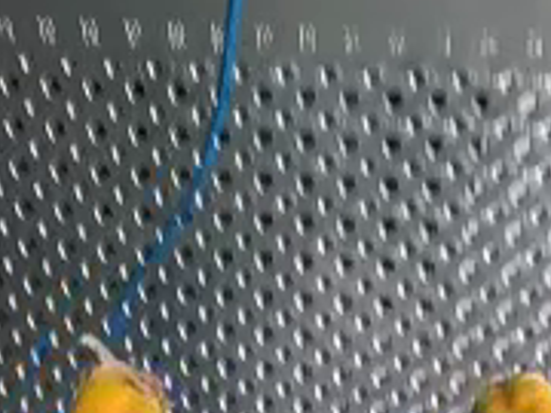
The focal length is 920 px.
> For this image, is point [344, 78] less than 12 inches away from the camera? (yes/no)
No
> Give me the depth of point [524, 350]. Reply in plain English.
The depth of point [524, 350] is 17.7 inches.
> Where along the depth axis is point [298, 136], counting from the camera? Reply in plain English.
From the viewpoint of this photo, point [298, 136] is 16.9 inches away.
